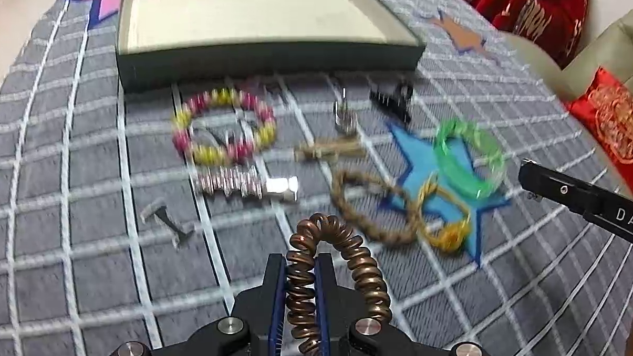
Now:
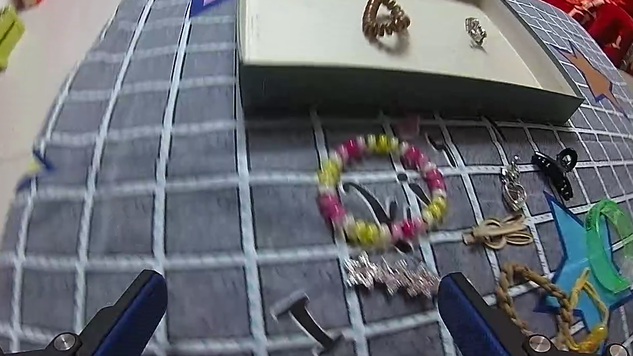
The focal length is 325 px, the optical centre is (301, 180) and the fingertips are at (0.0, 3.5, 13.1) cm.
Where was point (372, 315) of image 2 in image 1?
[216, 212]
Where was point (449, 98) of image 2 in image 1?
[289, 60]
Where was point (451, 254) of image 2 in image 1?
[283, 167]
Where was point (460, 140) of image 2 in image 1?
[297, 89]
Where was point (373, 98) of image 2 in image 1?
[221, 68]
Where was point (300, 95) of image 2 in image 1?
[163, 72]
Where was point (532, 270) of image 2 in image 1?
[367, 175]
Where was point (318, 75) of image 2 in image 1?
[174, 55]
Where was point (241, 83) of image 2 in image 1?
[120, 70]
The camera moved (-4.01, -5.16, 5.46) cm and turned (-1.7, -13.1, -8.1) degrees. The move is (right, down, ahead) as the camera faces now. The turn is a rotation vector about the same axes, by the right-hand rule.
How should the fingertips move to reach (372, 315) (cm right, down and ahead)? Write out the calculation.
Same point in image 1: (216, 212)
Lens distortion: too large to triangulate
Depth by eye: about 13.5 cm
Right of the camera: about 3.2 cm
Down from the camera: about 6.1 cm
From the fingertips = (right, down, depth) - fingertips = (3.2, 6.1, 13.5) - (0.0, 3.5, 13.1) = (3.2, 2.6, 0.4) cm
Between the fingers? no
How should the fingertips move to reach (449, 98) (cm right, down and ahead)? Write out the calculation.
Same point in image 1: (289, 60)
Lens distortion: too large to triangulate
Depth by eye: about 19.3 cm
Right of the camera: about 9.8 cm
Down from the camera: about -5.4 cm
From the fingertips = (right, down, depth) - fingertips = (9.8, -5.4, 19.3) - (0.0, 3.5, 13.1) = (9.8, -8.9, 6.2) cm
Between the fingers? no
